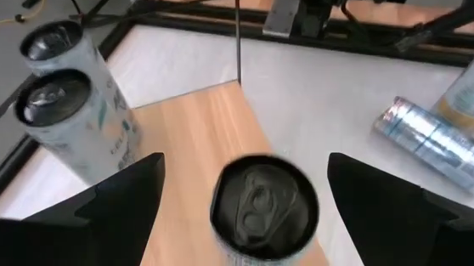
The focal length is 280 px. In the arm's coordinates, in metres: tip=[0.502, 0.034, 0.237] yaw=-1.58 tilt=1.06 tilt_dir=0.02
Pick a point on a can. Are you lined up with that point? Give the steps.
Can: pixel (453, 152)
Going straight down, the gripper lands at: (243, 199)
Offset right in the image: about 0.245 m
Offset up in the image: about 0.111 m
Image right, in the arm's axes = (cos(yaw), sin(yaw)) = (cos(-1.58), sin(-1.58)) = (-0.009, -1.000)
Image up, in the arm's axes = (-sin(yaw), cos(yaw)) = (1.000, -0.009)
Move = offset right * image right + offset up * image up = 0.245 * (-0.009, -1.000) + 0.111 * (1.000, -0.009) = (0.109, -0.246) m
Target = tip + move = (0.502, 0.034) + (0.109, -0.246) = (0.611, -0.212) m
Length of the move = sqrt(0.109^2 + (-0.246)^2) = 0.269 m
Lined up (within 0.02 m)? 0.269 >= 0.02, so no
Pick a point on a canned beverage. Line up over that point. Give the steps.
Canned beverage: pixel (264, 206)
Going straight down, the gripper lands at: (243, 199)
Offset right in the image: about 0.010 m
Offset up in the image: about -0.004 m
Image right, in the arm's axes = (cos(yaw), sin(yaw)) = (cos(-1.58), sin(-1.58)) = (-0.009, -1.000)
Image up, in the arm's axes = (-sin(yaw), cos(yaw)) = (1.000, -0.009)
Move = offset right * image right + offset up * image up = 0.010 * (-0.009, -1.000) + (-0.004) * (1.000, -0.009) = (-0.004, -0.010) m
Target = tip + move = (0.502, 0.034) + (-0.004, -0.010) = (0.498, 0.024) m
Length of the move = sqrt((-0.004)^2 + (-0.010)^2) = 0.011 m
Lined up before the move (within 0.02 m)? 0.011 < 0.02, so yes
